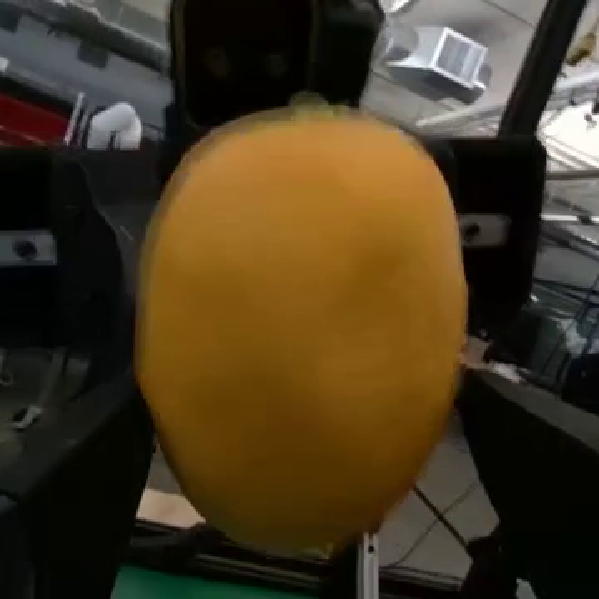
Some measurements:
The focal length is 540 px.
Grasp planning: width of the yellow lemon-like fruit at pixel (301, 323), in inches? 2.2 inches.
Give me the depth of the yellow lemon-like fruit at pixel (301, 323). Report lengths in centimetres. 8.5 centimetres.
